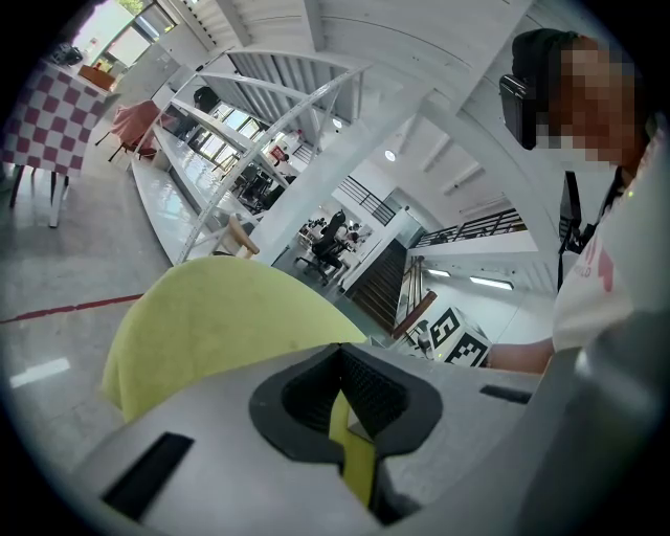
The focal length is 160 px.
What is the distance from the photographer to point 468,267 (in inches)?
141.91

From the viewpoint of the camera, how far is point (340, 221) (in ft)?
8.397

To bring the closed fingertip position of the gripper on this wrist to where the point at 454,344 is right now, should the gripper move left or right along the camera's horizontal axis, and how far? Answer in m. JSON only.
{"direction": "right", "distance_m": 0.145}

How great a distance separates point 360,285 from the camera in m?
3.228

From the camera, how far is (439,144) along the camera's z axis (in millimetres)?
4736

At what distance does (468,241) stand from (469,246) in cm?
22.5

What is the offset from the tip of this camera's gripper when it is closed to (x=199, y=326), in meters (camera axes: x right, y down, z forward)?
(-0.172, 0.018, 0.037)

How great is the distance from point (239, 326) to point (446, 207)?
8.709 meters

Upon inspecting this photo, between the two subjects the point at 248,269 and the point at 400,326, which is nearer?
the point at 248,269

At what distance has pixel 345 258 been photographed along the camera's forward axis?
3.644m

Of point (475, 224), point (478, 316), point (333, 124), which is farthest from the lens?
point (333, 124)

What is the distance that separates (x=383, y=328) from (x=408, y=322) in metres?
0.555

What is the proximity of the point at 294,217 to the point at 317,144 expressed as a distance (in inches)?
24.25

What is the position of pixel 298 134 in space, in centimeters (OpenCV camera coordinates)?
(-27.5, -94.7, 93.2)

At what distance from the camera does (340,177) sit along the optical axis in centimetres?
122.7

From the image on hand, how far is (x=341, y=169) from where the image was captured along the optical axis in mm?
1128

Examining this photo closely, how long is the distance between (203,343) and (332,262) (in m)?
2.452

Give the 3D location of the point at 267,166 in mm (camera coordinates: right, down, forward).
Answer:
(-489, -696, 956)

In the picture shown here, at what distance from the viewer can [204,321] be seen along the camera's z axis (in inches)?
6.21

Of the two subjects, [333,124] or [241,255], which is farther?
[333,124]

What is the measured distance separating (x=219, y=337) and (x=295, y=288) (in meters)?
0.313

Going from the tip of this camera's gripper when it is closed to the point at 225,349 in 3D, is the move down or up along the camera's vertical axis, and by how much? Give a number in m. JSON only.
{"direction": "down", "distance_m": 0.046}

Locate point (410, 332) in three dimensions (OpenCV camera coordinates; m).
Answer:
(2.137, 1.931, 4.175)

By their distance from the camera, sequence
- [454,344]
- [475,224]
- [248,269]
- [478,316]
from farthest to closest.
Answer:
[475,224], [478,316], [248,269], [454,344]

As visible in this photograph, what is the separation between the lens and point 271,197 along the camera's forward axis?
282.2 centimetres

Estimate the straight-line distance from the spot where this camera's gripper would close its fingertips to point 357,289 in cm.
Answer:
329.3

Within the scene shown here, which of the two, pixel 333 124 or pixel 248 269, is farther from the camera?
pixel 333 124
